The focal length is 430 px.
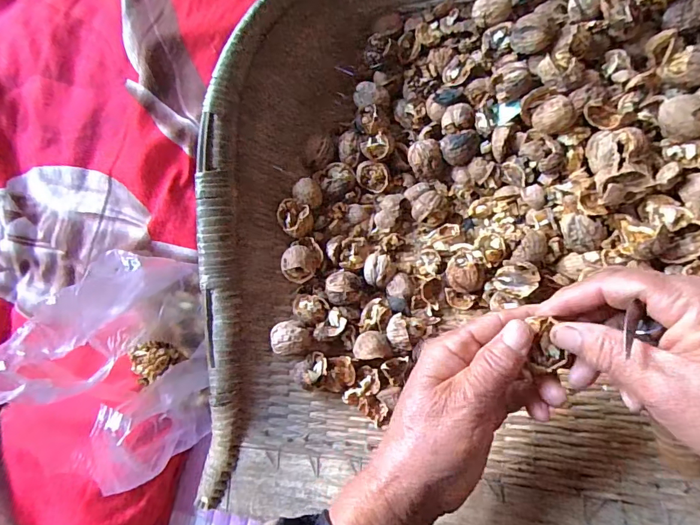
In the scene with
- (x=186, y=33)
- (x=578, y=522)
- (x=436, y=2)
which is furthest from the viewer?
(x=186, y=33)

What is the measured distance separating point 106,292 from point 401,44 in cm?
36.6

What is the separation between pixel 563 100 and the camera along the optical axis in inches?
13.05

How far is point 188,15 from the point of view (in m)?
0.479

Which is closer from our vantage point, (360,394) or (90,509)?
(360,394)

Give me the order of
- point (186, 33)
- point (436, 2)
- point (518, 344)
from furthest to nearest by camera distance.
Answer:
point (186, 33)
point (436, 2)
point (518, 344)

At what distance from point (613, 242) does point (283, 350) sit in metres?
0.271

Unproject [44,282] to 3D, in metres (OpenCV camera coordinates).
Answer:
(-0.364, 0.024, 0.513)

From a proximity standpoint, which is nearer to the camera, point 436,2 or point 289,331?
point 289,331

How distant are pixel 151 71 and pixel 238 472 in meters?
0.423

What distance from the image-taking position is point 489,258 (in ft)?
1.129

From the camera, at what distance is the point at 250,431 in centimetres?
36.8

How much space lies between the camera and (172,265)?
439 mm

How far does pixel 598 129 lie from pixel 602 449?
0.782ft

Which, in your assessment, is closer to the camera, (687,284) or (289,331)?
(687,284)

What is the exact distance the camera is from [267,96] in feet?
1.375

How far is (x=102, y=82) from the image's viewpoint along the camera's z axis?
492 millimetres

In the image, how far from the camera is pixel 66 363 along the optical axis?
38.6 centimetres

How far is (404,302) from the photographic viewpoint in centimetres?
37.6

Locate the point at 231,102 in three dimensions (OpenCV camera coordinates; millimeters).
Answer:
(-107, -144, 390)

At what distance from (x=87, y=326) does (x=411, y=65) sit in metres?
0.387

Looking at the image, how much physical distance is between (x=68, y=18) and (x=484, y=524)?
677 mm

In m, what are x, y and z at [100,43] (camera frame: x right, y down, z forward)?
(-0.289, -0.254, 0.500)
